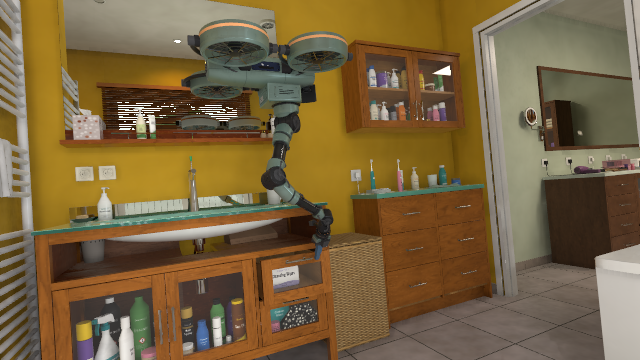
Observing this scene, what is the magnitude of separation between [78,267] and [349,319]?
4.594ft

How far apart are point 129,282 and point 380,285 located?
133.4 cm

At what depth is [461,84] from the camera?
8.770 ft

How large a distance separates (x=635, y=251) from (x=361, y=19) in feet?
7.170

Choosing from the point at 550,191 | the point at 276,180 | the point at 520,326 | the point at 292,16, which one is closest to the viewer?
the point at 276,180

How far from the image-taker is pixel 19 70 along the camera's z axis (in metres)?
1.466

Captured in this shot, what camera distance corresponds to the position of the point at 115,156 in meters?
1.860

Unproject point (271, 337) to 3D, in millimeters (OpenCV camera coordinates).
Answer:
(-232, 752, 1610)

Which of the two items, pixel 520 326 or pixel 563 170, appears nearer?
pixel 520 326

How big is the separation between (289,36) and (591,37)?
3.808 m

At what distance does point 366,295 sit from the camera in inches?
78.19

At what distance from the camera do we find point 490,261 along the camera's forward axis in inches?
104.03

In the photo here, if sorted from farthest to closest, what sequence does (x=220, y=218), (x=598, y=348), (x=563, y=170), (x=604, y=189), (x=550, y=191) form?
(x=563, y=170) > (x=550, y=191) > (x=604, y=189) > (x=598, y=348) > (x=220, y=218)

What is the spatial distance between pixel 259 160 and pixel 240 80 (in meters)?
0.826

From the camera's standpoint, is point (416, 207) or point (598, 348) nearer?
point (598, 348)

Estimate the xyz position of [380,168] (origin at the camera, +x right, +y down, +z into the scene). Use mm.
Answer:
(465, -88, 2592)

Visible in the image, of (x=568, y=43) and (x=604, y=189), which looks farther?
(x=568, y=43)

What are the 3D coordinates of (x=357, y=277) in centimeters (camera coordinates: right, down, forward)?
(21.9, 56.9, 196.8)

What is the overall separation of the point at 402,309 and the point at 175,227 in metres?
1.572

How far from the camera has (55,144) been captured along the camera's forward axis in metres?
1.750

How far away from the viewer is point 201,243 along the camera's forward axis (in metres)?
1.705

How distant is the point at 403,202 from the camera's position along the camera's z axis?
2242mm

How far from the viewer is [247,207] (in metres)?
1.972
